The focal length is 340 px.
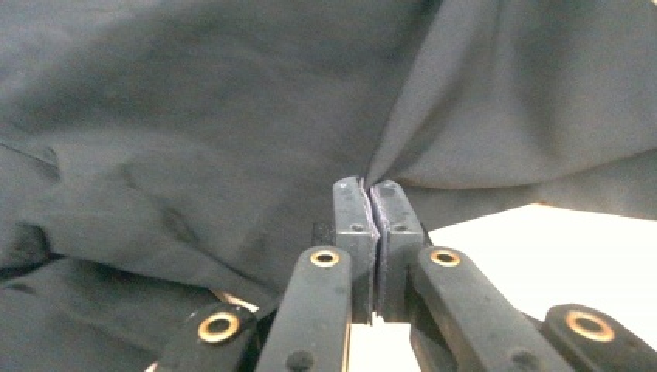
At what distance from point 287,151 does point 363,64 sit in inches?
2.00

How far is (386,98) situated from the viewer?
140 millimetres

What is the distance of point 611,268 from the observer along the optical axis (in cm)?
14.6

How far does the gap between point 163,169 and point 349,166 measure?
68 millimetres

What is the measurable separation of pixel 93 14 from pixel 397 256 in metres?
0.171

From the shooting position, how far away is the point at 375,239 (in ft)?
0.260

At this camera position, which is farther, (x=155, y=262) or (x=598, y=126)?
(x=598, y=126)

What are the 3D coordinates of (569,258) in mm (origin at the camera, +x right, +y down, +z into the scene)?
(101, 30, 140)

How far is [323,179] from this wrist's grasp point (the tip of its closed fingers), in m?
0.020

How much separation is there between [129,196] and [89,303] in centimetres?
3.4

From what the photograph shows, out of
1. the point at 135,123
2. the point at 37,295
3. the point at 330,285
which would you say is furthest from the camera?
the point at 135,123

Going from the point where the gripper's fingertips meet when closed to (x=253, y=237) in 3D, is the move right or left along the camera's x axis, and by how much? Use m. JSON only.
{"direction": "left", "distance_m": 0.034}

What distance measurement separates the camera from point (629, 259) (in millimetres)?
143

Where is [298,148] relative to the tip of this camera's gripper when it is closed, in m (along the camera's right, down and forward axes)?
(-0.021, -0.022, 0.017)

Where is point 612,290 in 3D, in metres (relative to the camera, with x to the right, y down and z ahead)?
(0.121, 0.044, 0.142)

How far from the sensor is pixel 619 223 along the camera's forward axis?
0.450 ft

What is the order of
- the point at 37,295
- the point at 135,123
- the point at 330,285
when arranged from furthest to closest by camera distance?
1. the point at 135,123
2. the point at 37,295
3. the point at 330,285

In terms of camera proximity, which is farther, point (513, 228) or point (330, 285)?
point (513, 228)

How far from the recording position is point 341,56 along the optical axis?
14.2 cm

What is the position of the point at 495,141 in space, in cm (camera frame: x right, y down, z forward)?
(6.7, -1.8, 13.4)

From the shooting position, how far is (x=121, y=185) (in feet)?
0.364

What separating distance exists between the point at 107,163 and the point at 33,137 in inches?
1.38

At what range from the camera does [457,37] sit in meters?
0.132

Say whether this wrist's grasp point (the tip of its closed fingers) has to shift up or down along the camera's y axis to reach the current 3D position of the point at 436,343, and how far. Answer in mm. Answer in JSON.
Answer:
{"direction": "down", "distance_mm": 23}

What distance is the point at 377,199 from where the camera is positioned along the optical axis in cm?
9.3
